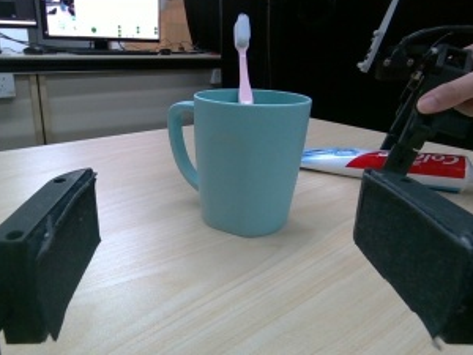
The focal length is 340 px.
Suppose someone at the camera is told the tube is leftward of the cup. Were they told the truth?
No

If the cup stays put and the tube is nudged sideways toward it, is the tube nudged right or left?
Left

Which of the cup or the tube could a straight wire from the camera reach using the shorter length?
The cup

